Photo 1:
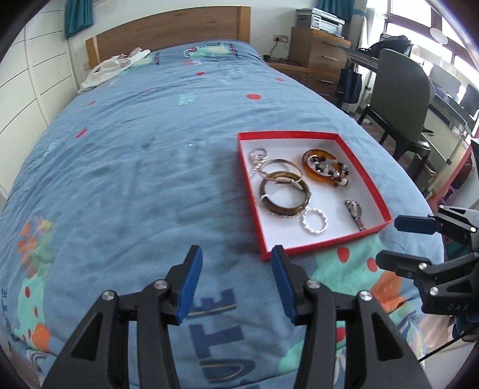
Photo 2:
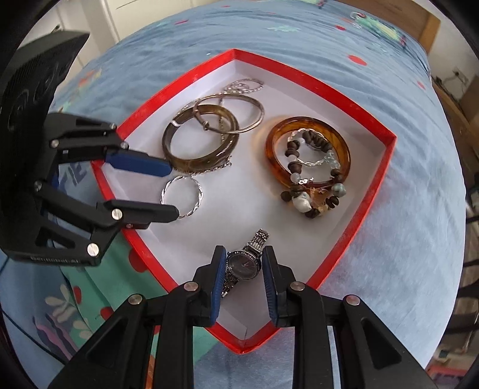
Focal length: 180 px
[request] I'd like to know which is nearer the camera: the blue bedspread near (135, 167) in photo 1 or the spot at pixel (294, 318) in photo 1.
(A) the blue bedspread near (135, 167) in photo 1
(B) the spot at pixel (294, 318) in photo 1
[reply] (B)
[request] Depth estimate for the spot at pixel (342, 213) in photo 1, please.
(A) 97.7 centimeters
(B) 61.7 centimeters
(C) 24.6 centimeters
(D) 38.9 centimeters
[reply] (C)
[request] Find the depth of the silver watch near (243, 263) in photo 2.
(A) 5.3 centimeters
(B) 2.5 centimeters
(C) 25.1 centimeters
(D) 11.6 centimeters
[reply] (D)
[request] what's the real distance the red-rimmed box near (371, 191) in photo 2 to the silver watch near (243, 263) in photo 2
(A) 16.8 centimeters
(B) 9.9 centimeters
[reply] (B)
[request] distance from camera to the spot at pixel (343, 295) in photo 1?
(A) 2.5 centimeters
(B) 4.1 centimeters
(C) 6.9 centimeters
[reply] (C)
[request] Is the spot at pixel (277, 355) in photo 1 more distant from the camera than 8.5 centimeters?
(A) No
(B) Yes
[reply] (B)
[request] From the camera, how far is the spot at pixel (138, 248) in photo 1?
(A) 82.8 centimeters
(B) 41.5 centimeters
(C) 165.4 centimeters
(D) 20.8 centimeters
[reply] (D)
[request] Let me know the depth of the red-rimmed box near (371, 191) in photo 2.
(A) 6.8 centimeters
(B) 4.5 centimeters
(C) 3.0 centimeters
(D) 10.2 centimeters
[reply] (D)
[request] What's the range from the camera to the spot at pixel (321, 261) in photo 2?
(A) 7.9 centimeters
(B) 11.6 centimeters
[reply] (B)
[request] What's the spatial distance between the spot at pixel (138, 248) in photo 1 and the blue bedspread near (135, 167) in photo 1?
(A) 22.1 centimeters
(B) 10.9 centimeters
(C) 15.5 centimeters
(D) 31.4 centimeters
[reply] (C)
